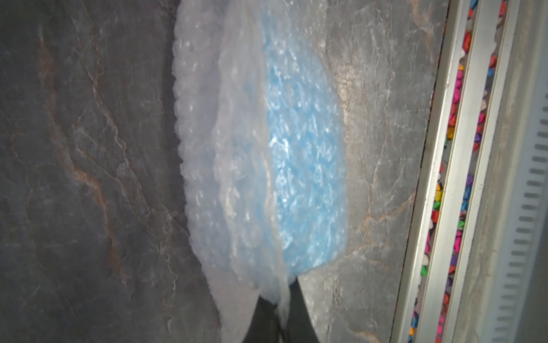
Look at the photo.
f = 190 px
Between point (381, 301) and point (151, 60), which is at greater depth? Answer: Point (381, 301).
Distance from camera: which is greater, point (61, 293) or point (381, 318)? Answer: Point (381, 318).
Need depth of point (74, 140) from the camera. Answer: Approximately 13.8 centimetres.
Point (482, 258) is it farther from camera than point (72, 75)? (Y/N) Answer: Y.
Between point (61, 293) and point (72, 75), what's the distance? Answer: Approximately 15.2 centimetres.
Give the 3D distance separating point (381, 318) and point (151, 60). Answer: Approximately 28.1 centimetres.
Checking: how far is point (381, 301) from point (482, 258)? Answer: Approximately 10.9 centimetres.
